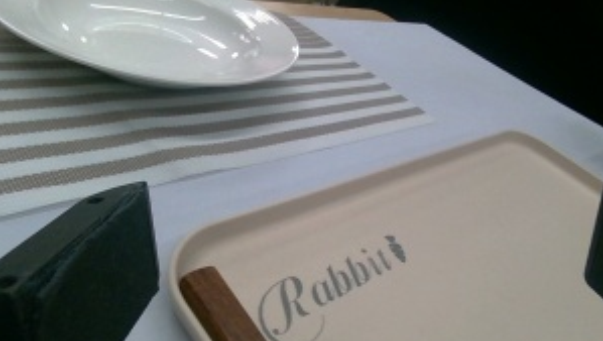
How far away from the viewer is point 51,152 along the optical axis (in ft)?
0.753

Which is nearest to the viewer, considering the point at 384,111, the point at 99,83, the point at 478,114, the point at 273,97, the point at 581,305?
the point at 581,305

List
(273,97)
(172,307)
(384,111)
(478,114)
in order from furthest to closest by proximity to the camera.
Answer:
(478,114)
(384,111)
(273,97)
(172,307)

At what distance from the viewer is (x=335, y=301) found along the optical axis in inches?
7.81

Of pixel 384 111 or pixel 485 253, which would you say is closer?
pixel 485 253

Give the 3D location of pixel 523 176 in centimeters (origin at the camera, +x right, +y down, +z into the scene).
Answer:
(18.9, 0.5, 36.1)

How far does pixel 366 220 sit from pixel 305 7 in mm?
486

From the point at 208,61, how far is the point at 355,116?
4.96 inches

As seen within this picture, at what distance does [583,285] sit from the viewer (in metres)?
0.264

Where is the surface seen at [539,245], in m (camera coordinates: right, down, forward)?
(0.162, 0.051, 0.286)

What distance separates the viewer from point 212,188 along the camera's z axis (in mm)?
243

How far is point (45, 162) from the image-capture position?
223 mm

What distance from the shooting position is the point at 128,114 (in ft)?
0.905

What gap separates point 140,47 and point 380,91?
0.217 metres

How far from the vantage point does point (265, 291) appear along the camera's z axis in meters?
0.192

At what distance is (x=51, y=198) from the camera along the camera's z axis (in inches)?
8.10

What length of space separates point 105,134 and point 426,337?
7.99 inches

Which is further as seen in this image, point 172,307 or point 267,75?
point 267,75

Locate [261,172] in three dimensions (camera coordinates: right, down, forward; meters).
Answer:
(-0.024, 0.001, 0.269)

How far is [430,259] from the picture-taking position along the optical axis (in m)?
0.241

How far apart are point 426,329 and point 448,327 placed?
1.3 centimetres

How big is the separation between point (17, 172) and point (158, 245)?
77 mm

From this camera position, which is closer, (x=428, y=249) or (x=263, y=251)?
(x=263, y=251)
